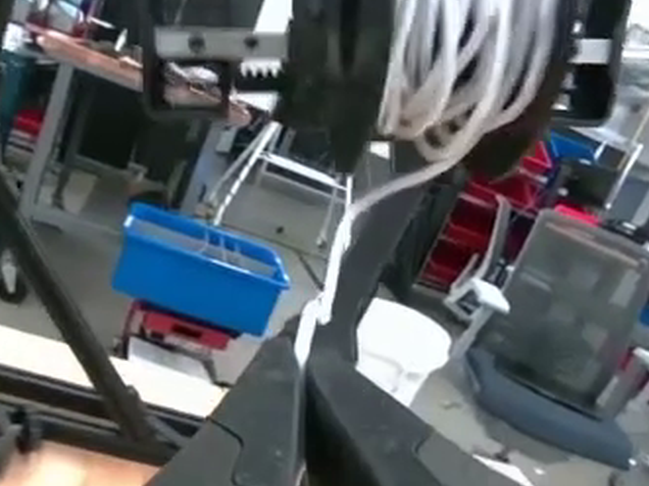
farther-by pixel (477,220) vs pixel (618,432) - 7.9 feet
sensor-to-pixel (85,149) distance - 10.1 feet
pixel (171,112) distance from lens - 0.8 feet
